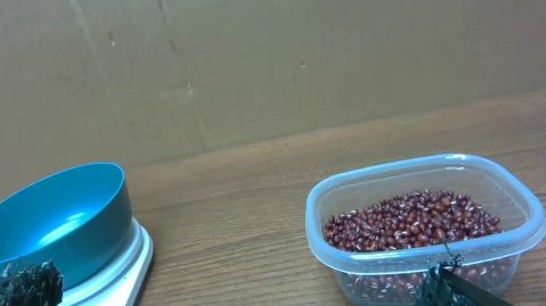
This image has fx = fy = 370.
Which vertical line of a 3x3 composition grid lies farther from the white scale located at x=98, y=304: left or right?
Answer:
right
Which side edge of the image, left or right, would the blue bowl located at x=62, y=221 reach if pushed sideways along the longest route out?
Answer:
right
